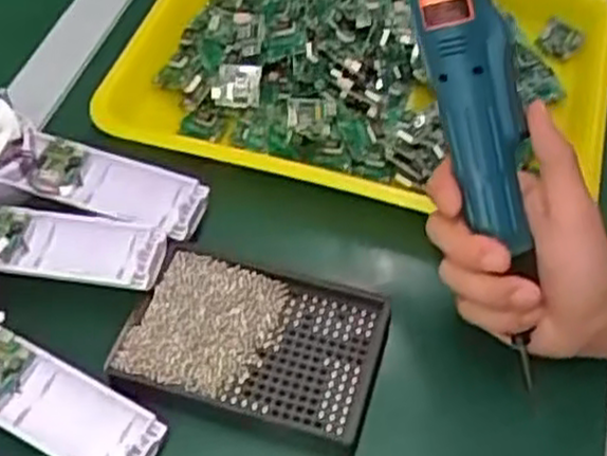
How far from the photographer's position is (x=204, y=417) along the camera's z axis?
0.434 meters

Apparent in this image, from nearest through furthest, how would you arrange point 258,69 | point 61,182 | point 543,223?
point 543,223 → point 61,182 → point 258,69

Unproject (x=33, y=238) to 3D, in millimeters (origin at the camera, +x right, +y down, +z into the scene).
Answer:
(-157, 6, 477)

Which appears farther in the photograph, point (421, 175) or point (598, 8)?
point (598, 8)

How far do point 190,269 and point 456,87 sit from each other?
0.612ft

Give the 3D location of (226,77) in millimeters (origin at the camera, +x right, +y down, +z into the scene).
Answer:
(-53, -105, 559)

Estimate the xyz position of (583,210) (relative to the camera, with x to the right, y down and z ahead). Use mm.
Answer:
(144, -9, 406)

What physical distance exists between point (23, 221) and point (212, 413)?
0.159 metres

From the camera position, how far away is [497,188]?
1.328 feet

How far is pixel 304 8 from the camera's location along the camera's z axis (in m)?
0.597

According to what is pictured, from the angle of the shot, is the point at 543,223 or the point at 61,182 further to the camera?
the point at 61,182

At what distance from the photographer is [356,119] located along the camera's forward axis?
539mm

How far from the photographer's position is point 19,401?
434mm

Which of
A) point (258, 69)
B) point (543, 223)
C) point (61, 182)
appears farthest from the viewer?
point (258, 69)

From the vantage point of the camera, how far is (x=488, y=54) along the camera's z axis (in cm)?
39.4

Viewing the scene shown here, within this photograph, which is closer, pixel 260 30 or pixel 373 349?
pixel 373 349

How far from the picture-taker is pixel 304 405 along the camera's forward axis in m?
0.438

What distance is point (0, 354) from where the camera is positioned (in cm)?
43.8

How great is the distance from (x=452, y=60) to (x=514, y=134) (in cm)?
5.0

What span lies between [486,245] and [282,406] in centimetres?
13.9

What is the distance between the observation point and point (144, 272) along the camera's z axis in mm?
457

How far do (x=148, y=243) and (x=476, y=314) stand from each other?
0.189 m
